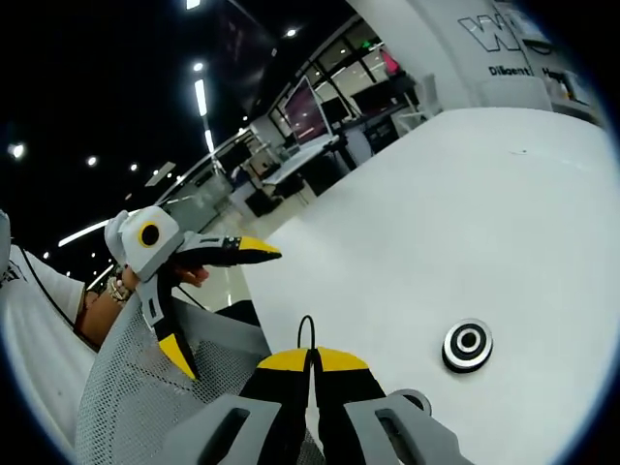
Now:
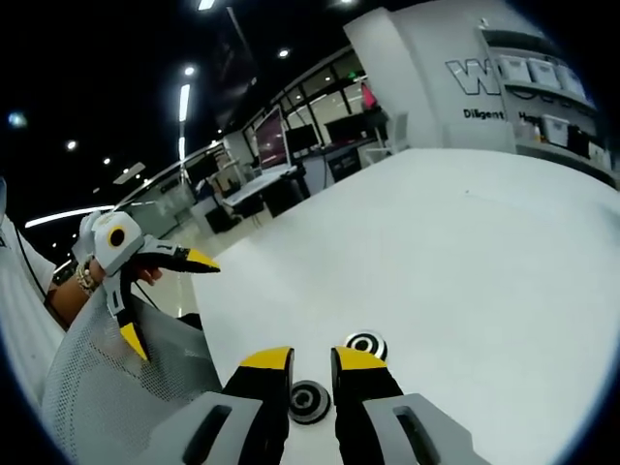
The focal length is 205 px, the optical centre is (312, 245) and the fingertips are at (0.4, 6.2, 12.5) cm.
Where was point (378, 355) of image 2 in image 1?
[486, 351]
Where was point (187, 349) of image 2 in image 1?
[243, 350]
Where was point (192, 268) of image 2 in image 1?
[245, 260]
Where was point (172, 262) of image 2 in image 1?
[222, 254]
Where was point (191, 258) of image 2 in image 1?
[244, 246]
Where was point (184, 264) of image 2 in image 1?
[236, 256]
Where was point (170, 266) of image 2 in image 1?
[217, 262]
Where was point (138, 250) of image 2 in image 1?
[177, 248]
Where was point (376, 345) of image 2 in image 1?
[484, 339]
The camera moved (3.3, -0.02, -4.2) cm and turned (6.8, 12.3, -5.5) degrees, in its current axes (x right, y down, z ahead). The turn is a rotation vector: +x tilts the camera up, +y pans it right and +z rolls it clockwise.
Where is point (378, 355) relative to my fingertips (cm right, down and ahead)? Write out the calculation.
Match in image 1: (486, 351)
Lens distortion: too large to triangulate
Depth by eye ≈ 15.6 cm
Right of the camera ≈ 5.8 cm
Down from the camera ≈ 9.6 cm
Offset = (right, down, depth) − fingertips = (5.8, 9.6, 15.6) − (0.4, 6.2, 12.5) = (5.4, 3.4, 3.1) cm
Is that point where the fingertips would close? no
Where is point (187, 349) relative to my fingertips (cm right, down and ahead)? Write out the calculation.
Match in image 1: (243, 350)
Lens distortion: too large to triangulate
Depth by eye ≈ 23.6 cm
Right of the camera ≈ -18.7 cm
Down from the camera ≈ 15.5 cm
Offset = (right, down, depth) − fingertips = (-18.7, 15.5, 23.6) − (0.4, 6.2, 12.5) = (-19.1, 9.3, 11.1) cm
Is that point where the fingertips would close? no
